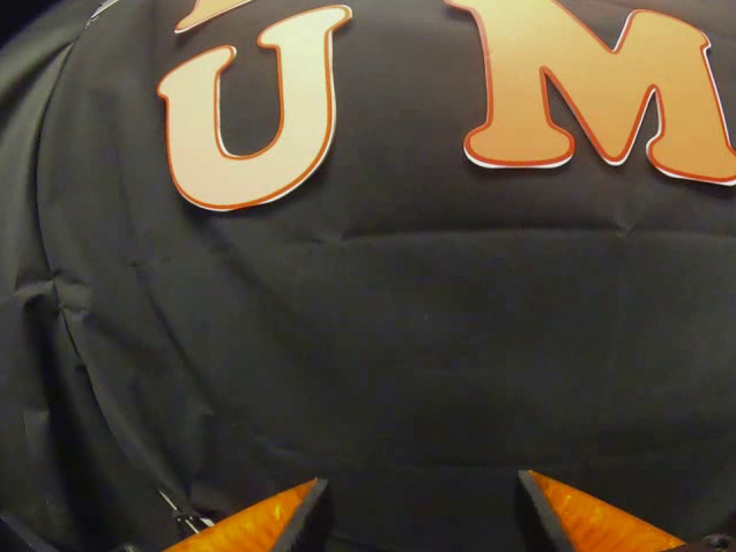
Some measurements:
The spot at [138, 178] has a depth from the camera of 55.3 cm.
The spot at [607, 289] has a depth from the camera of 39.2 cm.
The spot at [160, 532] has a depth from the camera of 63.6 cm.
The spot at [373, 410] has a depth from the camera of 52.5 cm.
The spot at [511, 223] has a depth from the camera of 40.9 cm.
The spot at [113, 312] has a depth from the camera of 59.8 cm.
